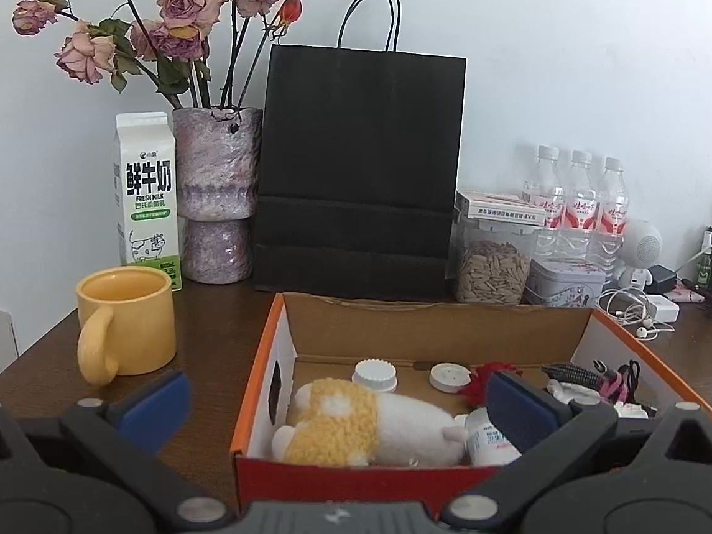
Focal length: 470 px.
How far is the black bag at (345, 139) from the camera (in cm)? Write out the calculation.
True span: about 24.8 cm
Endpoints: (263, 131), (457, 150)
Span in the image = sqrt((457 - 263)^2 + (150 - 131)^2) = 195 px
Distance from the camera = focal length * true span / span in the image = 470 * 24.8 / 195 = 59.8 cm
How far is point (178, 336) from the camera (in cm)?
47.8
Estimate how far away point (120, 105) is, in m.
0.666
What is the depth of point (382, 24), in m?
0.620
